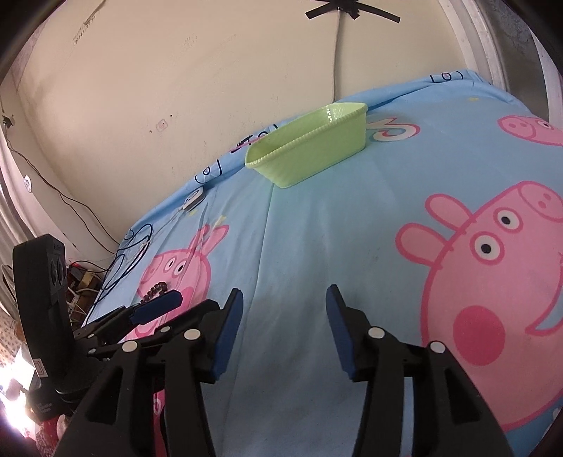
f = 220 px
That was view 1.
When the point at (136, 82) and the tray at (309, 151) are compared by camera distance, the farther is the point at (136, 82).
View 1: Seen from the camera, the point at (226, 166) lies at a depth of 0.449 m.
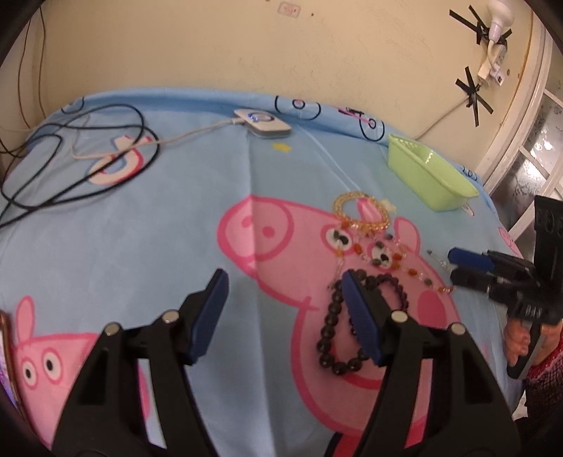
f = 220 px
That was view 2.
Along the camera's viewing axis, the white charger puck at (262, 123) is 0.292 m out.
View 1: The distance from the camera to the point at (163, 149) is 0.464 m.
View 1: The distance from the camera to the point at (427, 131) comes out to 0.203 m.
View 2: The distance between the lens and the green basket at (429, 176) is 0.260 m.
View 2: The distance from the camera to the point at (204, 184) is 0.190 m.
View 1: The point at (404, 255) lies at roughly 0.123 m from the camera.
